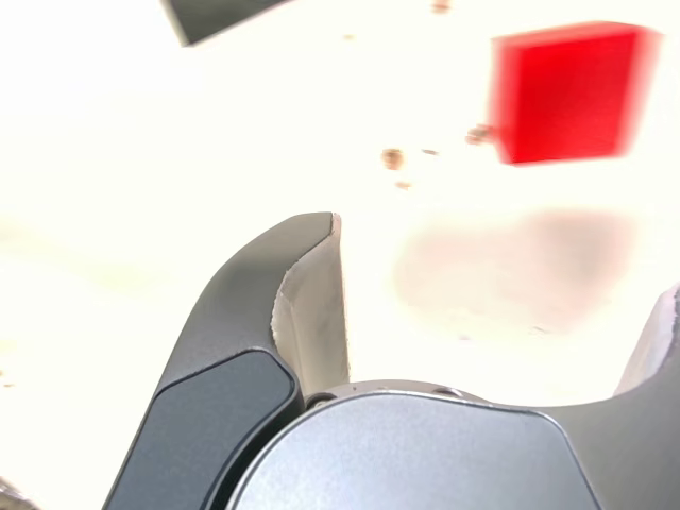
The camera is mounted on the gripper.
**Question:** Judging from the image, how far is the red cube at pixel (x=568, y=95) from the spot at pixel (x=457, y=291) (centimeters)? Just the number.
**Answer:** 12.2

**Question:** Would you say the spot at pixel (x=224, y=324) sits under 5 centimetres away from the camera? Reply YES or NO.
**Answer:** NO.

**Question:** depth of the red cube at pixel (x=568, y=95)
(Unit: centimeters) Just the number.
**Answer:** 14.3

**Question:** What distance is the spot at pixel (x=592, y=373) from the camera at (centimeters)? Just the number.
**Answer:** 25.3

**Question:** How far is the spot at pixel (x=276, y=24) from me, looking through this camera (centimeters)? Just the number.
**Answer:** 17.8

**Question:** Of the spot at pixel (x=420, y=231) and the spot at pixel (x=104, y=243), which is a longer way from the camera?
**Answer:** spot at pixel (x=104, y=243)

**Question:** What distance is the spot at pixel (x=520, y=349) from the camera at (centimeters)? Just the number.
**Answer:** 25.2

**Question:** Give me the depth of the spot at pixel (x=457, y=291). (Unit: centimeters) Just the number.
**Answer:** 23.7

